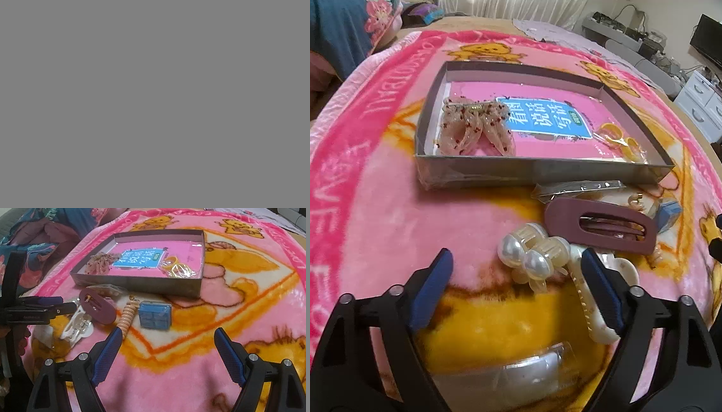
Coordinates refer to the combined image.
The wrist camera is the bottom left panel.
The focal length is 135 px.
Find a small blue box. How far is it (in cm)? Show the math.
Pixel: (155, 316)
Edge pixels: (138, 313), (171, 317)
Apparent size = √((171 - 138)² + (317 - 313)²) = 33 px
Physical size ≈ 4.4 cm
Depth = focal length × physical size / apparent size = 135 × 4.4 / 33 = 18.0 cm
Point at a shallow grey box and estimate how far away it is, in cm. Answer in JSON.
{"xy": [134, 285], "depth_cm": 23.0}
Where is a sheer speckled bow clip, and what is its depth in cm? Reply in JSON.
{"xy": [99, 262], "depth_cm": 29.0}
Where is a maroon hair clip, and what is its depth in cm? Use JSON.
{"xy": [99, 308], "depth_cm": 18.0}
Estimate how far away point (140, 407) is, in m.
0.110
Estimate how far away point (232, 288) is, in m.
0.228
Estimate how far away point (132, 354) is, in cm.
15.7
